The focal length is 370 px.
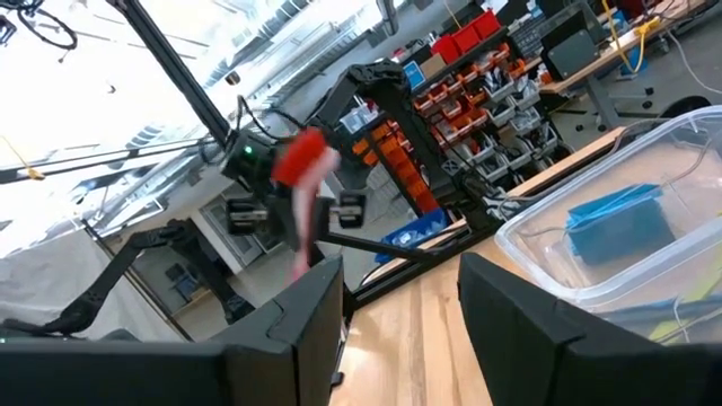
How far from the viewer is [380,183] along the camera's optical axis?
2942 mm

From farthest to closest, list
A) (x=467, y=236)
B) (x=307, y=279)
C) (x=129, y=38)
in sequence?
(x=129, y=38) → (x=467, y=236) → (x=307, y=279)

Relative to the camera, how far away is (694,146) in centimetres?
38.8

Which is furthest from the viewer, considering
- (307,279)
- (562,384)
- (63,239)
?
(63,239)

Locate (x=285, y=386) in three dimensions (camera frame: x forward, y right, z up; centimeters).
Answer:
(5.5, -1.2, -2.7)

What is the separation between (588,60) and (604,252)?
6.896 ft

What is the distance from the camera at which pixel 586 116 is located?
12.076 ft

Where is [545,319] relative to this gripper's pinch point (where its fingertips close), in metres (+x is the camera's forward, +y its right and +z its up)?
(-0.044, 0.022, -0.002)

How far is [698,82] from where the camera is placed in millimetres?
2810

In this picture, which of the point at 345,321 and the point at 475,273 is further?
the point at 345,321

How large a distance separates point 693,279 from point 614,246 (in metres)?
0.240

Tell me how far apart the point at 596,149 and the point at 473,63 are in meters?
1.601

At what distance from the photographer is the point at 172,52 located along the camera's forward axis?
0.751 m

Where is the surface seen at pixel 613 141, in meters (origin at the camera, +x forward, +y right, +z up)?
(0.756, 0.526, 0.133)

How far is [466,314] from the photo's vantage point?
97 mm

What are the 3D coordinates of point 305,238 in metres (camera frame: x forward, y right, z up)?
(0.427, -0.067, -0.039)

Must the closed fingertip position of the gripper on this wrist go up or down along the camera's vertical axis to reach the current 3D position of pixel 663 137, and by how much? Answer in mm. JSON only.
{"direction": "up", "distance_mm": 93}

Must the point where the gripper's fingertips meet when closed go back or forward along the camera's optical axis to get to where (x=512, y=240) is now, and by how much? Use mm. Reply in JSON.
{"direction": "forward", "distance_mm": 303}

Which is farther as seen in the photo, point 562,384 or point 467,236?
point 467,236

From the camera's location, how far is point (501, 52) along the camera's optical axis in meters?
2.141

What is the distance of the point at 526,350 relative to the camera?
68mm

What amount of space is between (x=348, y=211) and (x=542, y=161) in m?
2.122

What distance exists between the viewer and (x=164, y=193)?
4688mm

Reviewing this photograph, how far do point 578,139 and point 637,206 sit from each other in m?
3.395

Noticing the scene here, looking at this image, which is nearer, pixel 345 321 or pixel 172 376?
pixel 172 376

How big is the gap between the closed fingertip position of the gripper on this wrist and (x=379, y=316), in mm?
680

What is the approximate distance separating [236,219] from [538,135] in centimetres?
220.3
